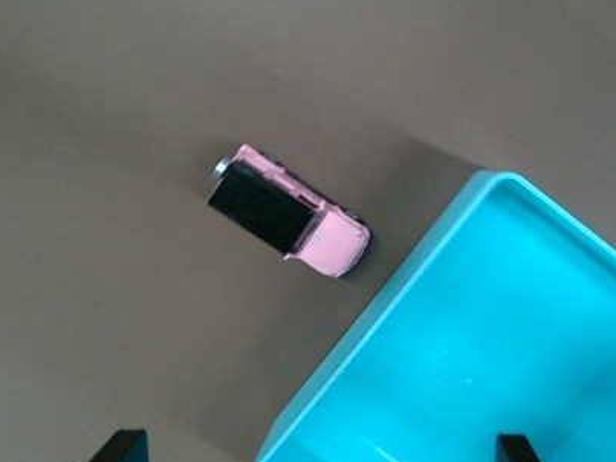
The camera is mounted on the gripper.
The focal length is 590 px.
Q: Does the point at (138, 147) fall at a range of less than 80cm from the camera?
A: yes
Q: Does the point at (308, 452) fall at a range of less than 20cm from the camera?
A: no
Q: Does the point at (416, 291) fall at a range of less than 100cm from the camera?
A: yes
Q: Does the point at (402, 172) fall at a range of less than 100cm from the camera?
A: yes
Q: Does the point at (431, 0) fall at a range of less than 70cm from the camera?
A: yes
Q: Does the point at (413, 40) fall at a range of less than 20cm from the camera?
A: no
